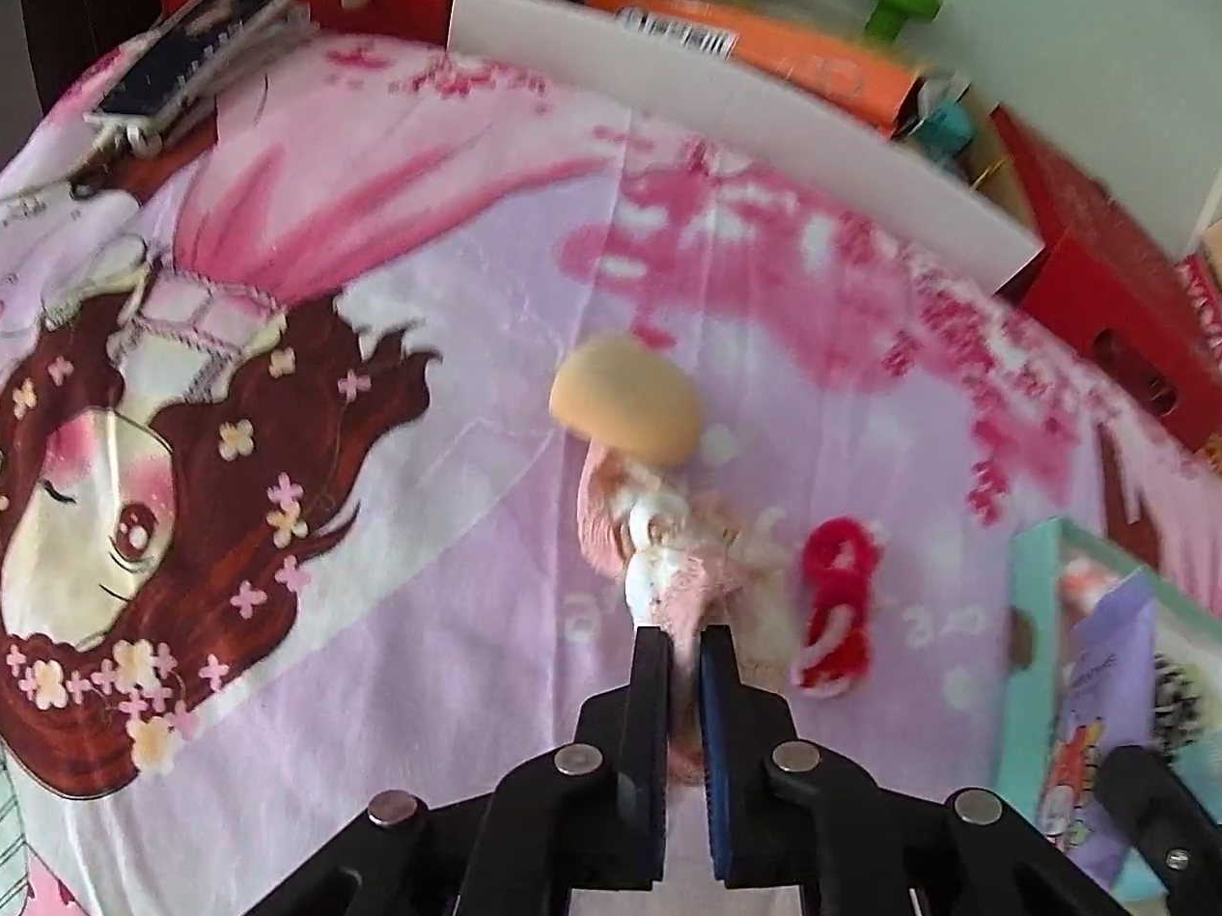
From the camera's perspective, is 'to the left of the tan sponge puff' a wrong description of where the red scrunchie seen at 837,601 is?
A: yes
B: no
A: yes
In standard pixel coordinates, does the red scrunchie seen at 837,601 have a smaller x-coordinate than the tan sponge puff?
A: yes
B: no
B: no
